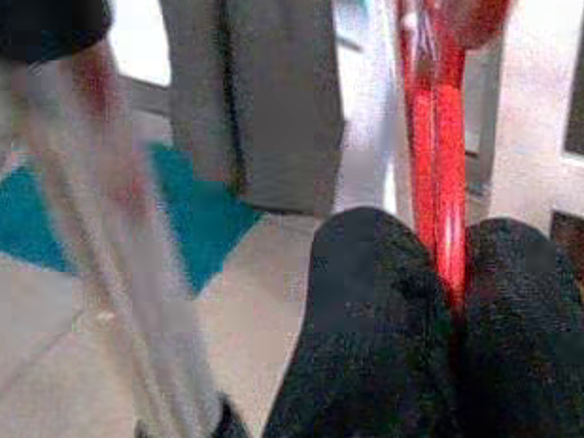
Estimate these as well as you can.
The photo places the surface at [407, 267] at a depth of 0.076 m.
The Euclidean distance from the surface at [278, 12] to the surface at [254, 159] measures 0.272 m.
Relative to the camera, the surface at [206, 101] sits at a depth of 1.110 m.
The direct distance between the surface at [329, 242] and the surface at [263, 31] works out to 0.926 m.
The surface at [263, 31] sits 0.978 m from the camera.
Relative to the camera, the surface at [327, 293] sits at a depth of 0.075 m.
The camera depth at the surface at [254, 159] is 1.157 m.
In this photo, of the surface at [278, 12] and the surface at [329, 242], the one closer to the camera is the surface at [329, 242].
